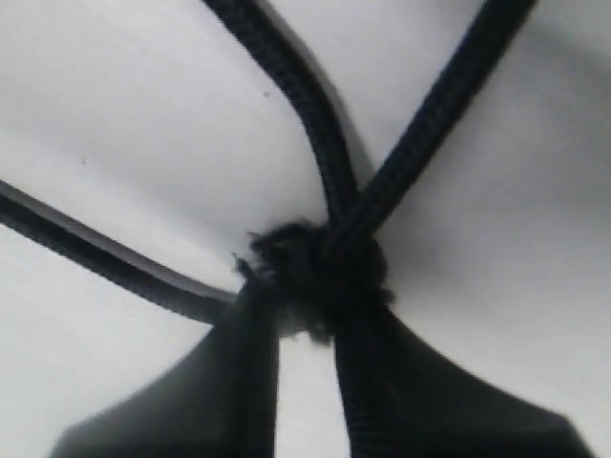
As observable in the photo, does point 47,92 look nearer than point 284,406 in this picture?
Yes

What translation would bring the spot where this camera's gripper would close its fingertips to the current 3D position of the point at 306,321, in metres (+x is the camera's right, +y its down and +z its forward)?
(-0.001, -0.003, 0.001)

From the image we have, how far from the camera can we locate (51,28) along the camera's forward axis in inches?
3.60

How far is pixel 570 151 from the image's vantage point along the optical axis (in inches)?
3.47

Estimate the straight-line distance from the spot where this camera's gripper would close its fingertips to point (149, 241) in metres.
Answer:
0.048

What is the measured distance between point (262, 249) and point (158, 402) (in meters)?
0.058

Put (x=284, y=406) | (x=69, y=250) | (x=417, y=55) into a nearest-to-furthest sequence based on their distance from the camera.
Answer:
(x=417, y=55), (x=69, y=250), (x=284, y=406)

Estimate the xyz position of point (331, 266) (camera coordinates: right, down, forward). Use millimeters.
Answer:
(7, 14, 112)

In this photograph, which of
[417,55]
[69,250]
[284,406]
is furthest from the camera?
[284,406]

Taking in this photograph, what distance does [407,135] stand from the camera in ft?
0.315

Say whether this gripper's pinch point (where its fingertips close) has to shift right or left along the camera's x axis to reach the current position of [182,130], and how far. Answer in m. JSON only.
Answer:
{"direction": "left", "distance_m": 0.028}

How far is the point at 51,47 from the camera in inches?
3.69

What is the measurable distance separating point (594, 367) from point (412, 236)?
6.3 centimetres

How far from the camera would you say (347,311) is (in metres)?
0.118

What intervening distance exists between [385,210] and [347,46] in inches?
1.41

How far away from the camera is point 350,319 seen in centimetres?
11.8

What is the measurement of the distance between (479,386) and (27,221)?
0.370 ft

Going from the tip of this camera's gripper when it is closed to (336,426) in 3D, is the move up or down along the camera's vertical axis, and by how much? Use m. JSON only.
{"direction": "down", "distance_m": 0.041}

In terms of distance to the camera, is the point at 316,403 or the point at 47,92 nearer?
the point at 47,92

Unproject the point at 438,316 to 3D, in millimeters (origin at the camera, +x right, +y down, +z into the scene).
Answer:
(34, 28, 120)

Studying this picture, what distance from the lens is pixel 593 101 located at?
82 mm

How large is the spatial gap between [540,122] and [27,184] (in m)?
0.116

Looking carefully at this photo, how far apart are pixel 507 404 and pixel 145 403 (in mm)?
49

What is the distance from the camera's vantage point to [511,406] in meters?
0.062

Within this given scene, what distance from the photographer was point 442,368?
7.6 cm

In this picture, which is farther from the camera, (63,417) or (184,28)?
(63,417)

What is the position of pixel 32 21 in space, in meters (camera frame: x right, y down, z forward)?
(-0.052, -0.036, 0.091)
